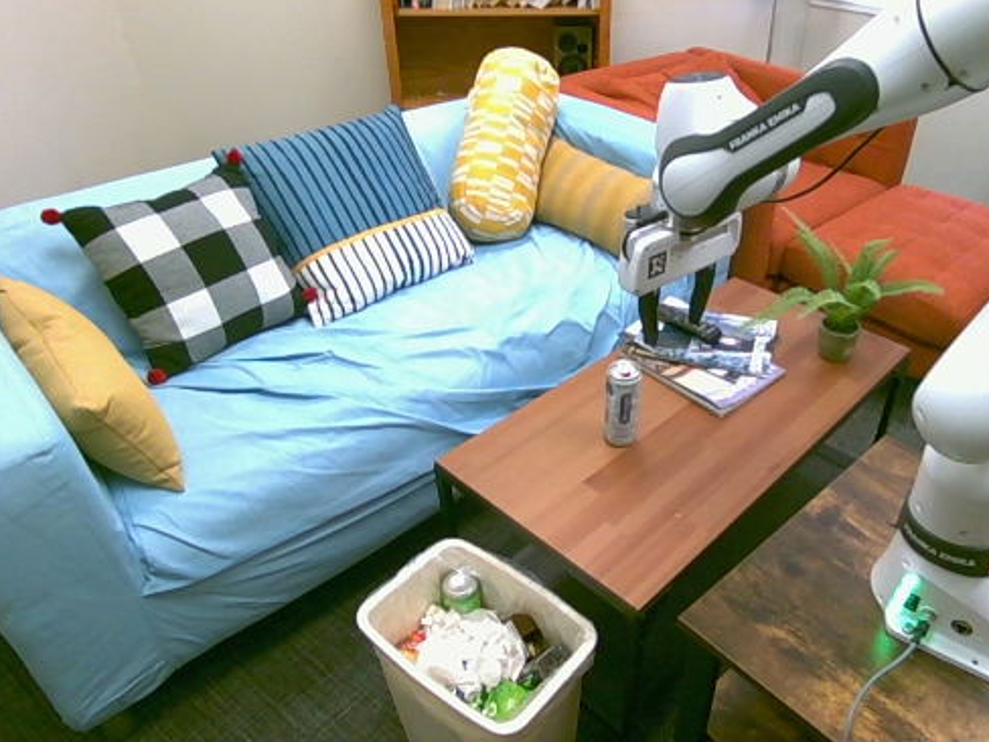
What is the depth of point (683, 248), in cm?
102.9
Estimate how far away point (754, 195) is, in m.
0.866
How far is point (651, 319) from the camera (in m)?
1.062
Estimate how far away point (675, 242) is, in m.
1.008
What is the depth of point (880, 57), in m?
0.705
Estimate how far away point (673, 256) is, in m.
1.018
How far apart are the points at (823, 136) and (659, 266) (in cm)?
30.8
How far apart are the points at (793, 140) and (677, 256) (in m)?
0.286
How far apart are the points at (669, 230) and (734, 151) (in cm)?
21.1
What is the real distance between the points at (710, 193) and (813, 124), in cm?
12.6
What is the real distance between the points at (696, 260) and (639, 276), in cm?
10.4
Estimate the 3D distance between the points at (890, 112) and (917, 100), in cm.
2.3
